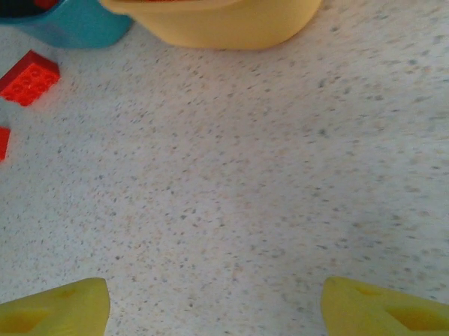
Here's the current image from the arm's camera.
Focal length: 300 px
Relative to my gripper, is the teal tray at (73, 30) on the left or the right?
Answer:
Left, no doubt.
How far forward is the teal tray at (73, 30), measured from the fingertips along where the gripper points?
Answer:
0.216 m along the approach axis.
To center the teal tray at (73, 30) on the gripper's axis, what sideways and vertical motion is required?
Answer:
You'd move 0.120 m left and 0.079 m up.
